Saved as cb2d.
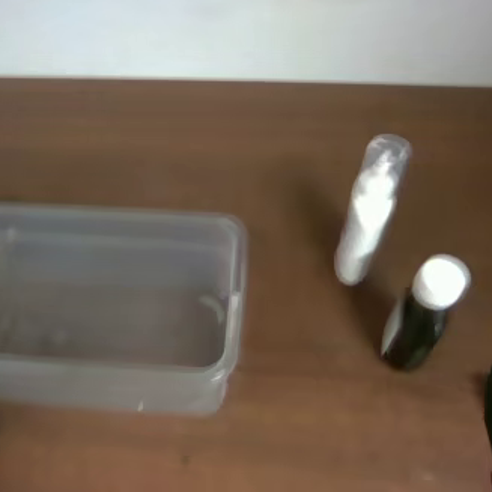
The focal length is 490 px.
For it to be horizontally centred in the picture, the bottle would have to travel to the left.
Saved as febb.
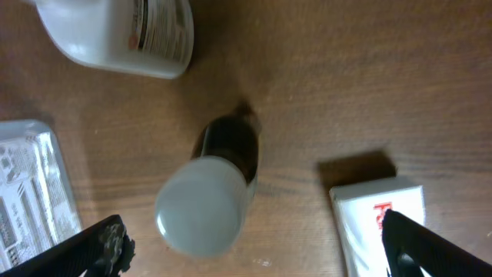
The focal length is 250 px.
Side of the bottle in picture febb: left.
